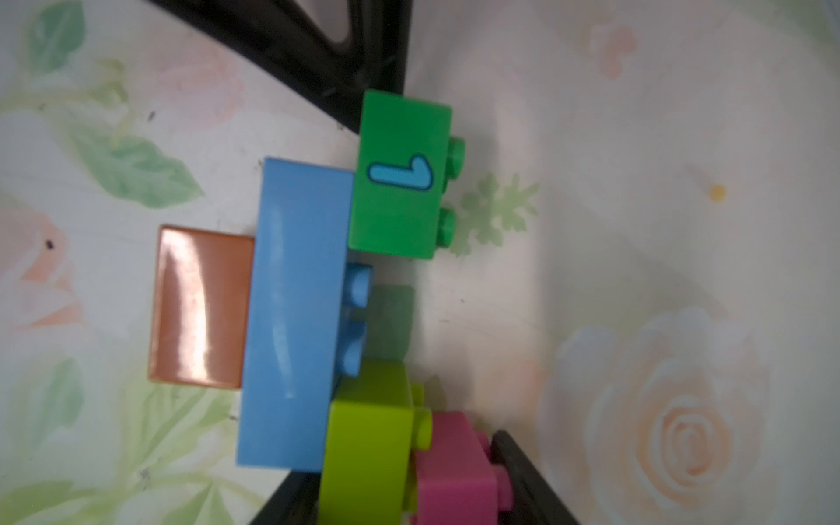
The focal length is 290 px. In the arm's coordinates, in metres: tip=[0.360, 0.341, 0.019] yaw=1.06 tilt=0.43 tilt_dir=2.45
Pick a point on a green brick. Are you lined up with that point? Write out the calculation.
Green brick: pixel (399, 173)
Spot straight below the gripper: (414, 442)
Gap right in the picture ~ -0.006 m
Gap up in the picture ~ 0.074 m
Picture right, in the arm's axes = (cos(yaw), sin(yaw)) = (cos(1.06), sin(1.06)) = (0.489, 0.872)
Picture up, in the arm's axes = (-sin(yaw), cos(yaw)) = (-0.872, 0.489)
Move = gap right * picture right + gap up * picture up = -0.006 * (0.489, 0.872) + 0.074 * (-0.872, 0.489) = (-0.067, 0.031) m
Goal = tip + move = (0.360, 0.341) + (-0.067, 0.031) = (0.293, 0.372) m
Distance to move = sqrt((-0.067)**2 + 0.031**2) = 0.074 m
Lined up (within 0.02 m)? 0.074 >= 0.02, so no
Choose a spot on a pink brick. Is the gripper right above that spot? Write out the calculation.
Pink brick: pixel (454, 472)
Spot straight below the gripper: (414, 442)
Gap right in the picture ~ 0.008 m
Gap up in the picture ~ 0.006 m, ignoring height (the point only appears below the landing spot because of the viewpoint)
Picture right, in the arm's axes = (cos(yaw), sin(yaw)) = (cos(1.06), sin(1.06)) = (0.489, 0.872)
Picture up, in the arm's axes = (-sin(yaw), cos(yaw)) = (-0.872, 0.489)
Move = gap right * picture right + gap up * picture up = 0.008 * (0.489, 0.872) + 0.006 * (-0.872, 0.489) = (-0.001, 0.010) m
Goal = tip + move = (0.360, 0.341) + (-0.001, 0.010) = (0.359, 0.351) m
Distance to move = sqrt((-0.001)**2 + 0.010**2) = 0.010 m
Lined up (within 0.02 m)? 0.010 < 0.02, so yes
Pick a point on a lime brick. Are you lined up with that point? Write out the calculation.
Lime brick: pixel (368, 445)
Spot straight below the gripper: (414, 442)
Gap right in the picture ~ -0.013 m
Gap up in the picture ~ 0.015 m
Picture right, in the arm's axes = (cos(yaw), sin(yaw)) = (cos(1.06), sin(1.06)) = (0.489, 0.872)
Picture up, in the arm's axes = (-sin(yaw), cos(yaw)) = (-0.872, 0.489)
Move = gap right * picture right + gap up * picture up = -0.013 * (0.489, 0.872) + 0.015 * (-0.872, 0.489) = (-0.019, -0.004) m
Goal = tip + move = (0.360, 0.341) + (-0.019, -0.004) = (0.341, 0.337) m
Distance to move = sqrt((-0.019)**2 + (-0.004)**2) = 0.019 m
Lined up (within 0.02 m)? 0.019 < 0.02, so yes
